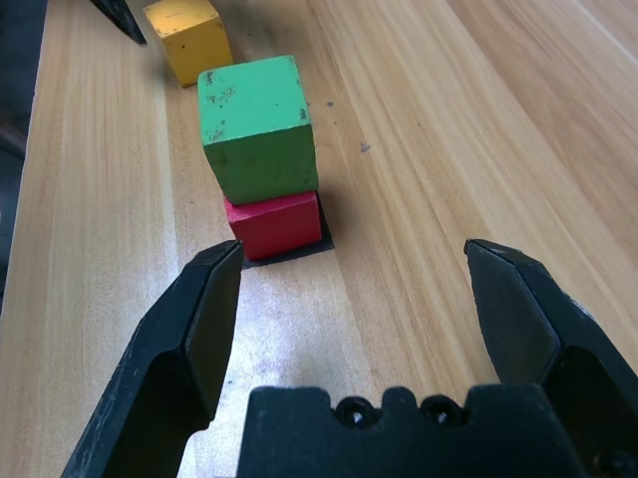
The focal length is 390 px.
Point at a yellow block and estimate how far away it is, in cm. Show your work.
Location: (189, 27)
Edge pixels: (164, 48), (220, 20)
Apparent size = √((220 - 164)² + (48 - 20)²) = 63 px
Physical size ≈ 4.0 cm
Distance from the camera = focal length · physical size / apparent size = 390 · 4.0 / 63 = 24.8 cm
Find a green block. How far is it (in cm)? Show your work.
Location: (257, 143)
Edge pixels: (243, 64), (270, 198)
Apparent size = √((270 - 243)² + (198 - 64)²) = 137 px
Physical size ≈ 5.5 cm
Distance from the camera = focal length · physical size / apparent size = 390 · 5.5 / 137 = 15.7 cm
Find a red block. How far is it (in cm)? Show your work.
Location: (273, 226)
Edge pixels: (234, 230), (319, 222)
Apparent size = √((319 - 234)² + (230 - 222)²) = 85 px
Physical size ≈ 4.0 cm
Distance from the camera = focal length · physical size / apparent size = 390 · 4.0 / 85 = 18.4 cm
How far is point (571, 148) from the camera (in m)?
0.23
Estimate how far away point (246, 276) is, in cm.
19.7
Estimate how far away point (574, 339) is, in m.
0.08
